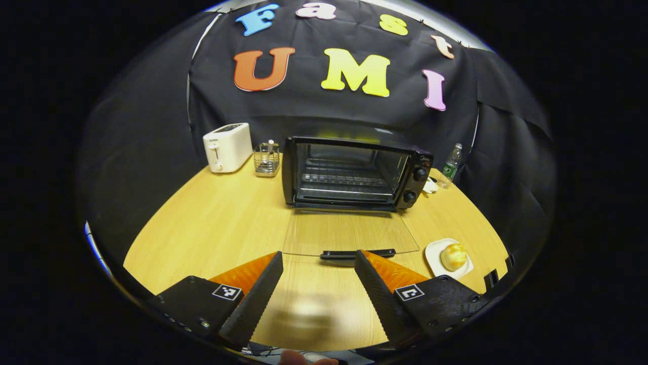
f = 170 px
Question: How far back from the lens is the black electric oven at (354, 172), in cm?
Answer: 47.2 centimeters

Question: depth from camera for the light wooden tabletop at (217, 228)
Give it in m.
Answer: 0.292 meters

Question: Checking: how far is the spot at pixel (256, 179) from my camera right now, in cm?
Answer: 48.1 centimeters

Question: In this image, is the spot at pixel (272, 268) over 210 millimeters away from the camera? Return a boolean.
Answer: false

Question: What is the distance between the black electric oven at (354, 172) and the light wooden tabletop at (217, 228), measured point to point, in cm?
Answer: 40.2 centimeters

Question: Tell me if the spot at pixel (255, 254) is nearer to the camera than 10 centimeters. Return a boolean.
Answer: false

